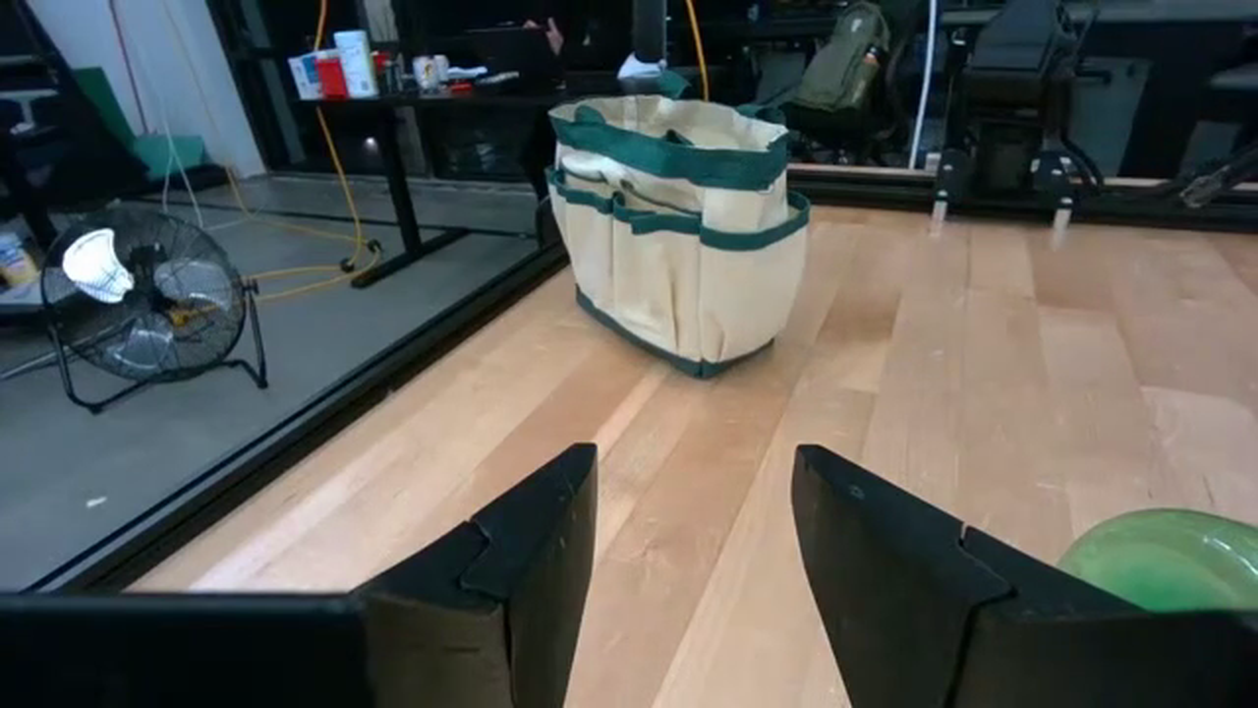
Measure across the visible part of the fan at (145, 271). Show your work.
Real size ≈ 51.3 cm
Endpoints: (136, 209), (162, 380)
Apparent size = √((162 − 136)² + (380 − 209)²) = 173 px
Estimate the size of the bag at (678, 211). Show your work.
Real size ≈ 17.4 cm
Endpoints: (673, 362), (682, 100)
Apparent size = √((682 − 673)² + (362 − 100)²) = 262 px
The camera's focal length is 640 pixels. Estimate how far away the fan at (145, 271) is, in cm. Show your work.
Depth = focal length × real size / apparent size = 640 × 51.3 / 173 = 189.8 cm
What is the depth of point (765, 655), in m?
0.229
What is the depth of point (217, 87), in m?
3.605
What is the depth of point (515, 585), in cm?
6.2
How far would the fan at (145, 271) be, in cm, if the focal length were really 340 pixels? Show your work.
Depth = focal length × real size / apparent size = 340 × 51.3 / 173 = 100.8 cm
